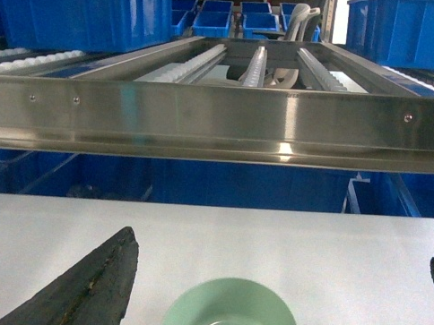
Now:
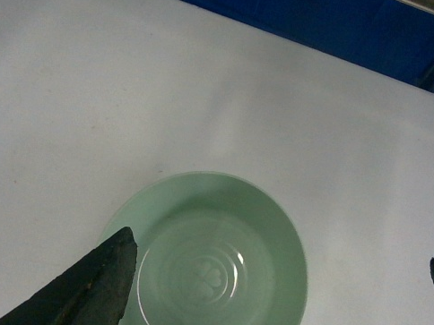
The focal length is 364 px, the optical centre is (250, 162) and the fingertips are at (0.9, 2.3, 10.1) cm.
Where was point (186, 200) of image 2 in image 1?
[203, 310]
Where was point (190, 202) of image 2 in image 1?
[205, 312]
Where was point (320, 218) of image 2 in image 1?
[294, 302]
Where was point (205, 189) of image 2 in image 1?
[214, 295]
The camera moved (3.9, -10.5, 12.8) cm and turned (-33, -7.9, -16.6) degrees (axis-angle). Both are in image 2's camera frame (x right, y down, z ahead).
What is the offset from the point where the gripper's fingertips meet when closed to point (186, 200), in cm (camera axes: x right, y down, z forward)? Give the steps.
In image 1: (203, 310)
Lens distortion: small
Without the rotation = (203, 310) rotated by (33, 7.9, 16.6) degrees = (247, 83)
Parallax in y = 83 - 200 = -117 px
Pixels from centre = 83 - 162 = -79 px
Depth = (focal length * move down - pixels from centre * move ahead) / parallax = (364 * (-10.5) - (-79) * 12.8) / (-117) = (-3822 - (-1011.2)) / (-117) = -2810.8 / (-117) = 24.0 cm
Right of the camera = (x - centre x) * depth / focal length = (186 - 250) * 24.0 / 364 = -4.2 cm
Down from the camera = (y - centre y) * depth / focal length = (200 - 162) * 24.0 / 364 = 2.5 cm
From the fingertips = (right, down, depth) - fingertips = (-4.2, 2.5, 24.0) - (0.9, 2.3, 10.1) = (-5.1, 0.2, 13.9) cm
Between the fingers? no
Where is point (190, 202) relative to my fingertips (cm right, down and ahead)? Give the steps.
In image 1: (205, 312)
Lens distortion: small
Without the rotation = (205, 312) rotated by (33, 7.9, 16.6) degrees = (249, 85)
Parallax in y = 85 - 202 = -117 px
Pixels from centre = 85 - 162 = -77 px
Depth = (focal length * move down - pixels from centre * move ahead) / parallax = (364 * (-10.5) - (-77) * 12.8) / (-117) = (-3822 - (-985.6)) / (-117) = -2836.4 / (-117) = 24.2 cm
Right of the camera = (x - centre x) * depth / focal length = (190 - 250) * 24.2 / 364 = -4.0 cm
Down from the camera = (y - centre y) * depth / focal length = (202 - 162) * 24.2 / 364 = 2.7 cm
From the fingertips = (right, down, depth) - fingertips = (-4.0, 2.7, 24.2) - (0.9, 2.3, 10.1) = (-4.9, 0.4, 14.1) cm
Between the fingers? no
